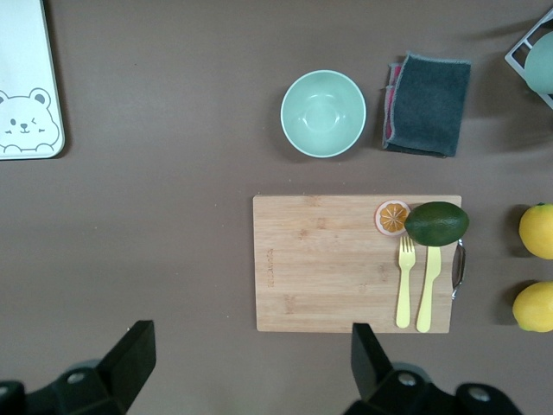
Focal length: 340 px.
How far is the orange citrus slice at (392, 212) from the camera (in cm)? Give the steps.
Actual size ≈ 5.5 cm
Opposite edges: (387, 234), (395, 200)
Apparent size = √((395 − 387)² + (234 − 200)²) = 35 px
Depth = focal length × actual size ÷ apparent size = 340 × 5.5 ÷ 35 = 53.4 cm
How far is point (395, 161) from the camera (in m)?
0.53
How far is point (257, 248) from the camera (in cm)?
55.8
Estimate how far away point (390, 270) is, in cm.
54.9
